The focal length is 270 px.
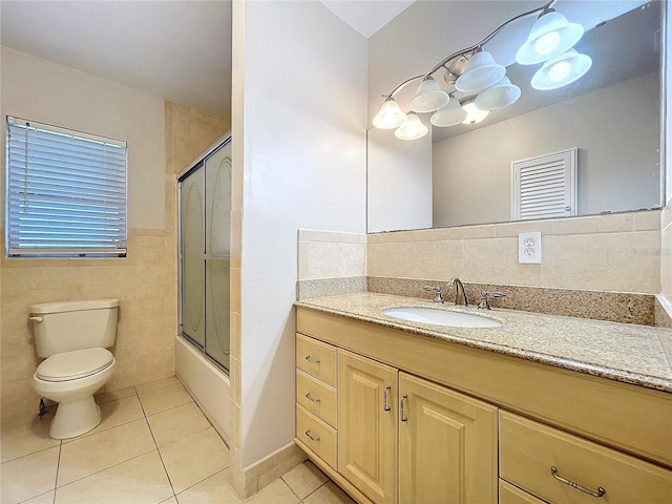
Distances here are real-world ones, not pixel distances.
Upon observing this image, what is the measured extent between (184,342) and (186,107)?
6.66ft

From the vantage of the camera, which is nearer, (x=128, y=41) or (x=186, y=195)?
(x=128, y=41)

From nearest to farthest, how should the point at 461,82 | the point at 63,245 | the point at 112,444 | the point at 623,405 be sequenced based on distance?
the point at 623,405 < the point at 461,82 < the point at 112,444 < the point at 63,245

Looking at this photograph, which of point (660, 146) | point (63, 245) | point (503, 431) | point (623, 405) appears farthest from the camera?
point (63, 245)

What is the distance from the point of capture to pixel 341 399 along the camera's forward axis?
112 centimetres

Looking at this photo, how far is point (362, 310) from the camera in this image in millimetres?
1134

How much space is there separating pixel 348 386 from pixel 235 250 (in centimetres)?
76

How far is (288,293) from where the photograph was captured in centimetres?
136

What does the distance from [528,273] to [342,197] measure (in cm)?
98

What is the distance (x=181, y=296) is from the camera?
7.75ft

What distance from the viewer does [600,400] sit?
54 centimetres

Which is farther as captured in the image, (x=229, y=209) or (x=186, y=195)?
(x=186, y=195)

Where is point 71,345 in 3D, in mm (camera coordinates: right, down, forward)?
(-1760, 626, 1830)

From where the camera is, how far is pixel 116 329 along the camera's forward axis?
2.01 metres

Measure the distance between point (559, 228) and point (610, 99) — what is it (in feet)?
1.56

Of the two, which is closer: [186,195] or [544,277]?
[544,277]

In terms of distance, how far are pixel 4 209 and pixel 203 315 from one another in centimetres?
138

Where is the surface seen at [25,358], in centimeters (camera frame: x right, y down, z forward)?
(-201, 69, 178)

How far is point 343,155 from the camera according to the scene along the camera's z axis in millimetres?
1637

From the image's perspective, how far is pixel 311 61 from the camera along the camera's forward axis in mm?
1479

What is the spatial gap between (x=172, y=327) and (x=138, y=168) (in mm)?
1331

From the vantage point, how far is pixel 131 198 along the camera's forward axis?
2170 mm

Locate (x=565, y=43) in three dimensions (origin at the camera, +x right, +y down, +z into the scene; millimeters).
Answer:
(860, -781, 1029)
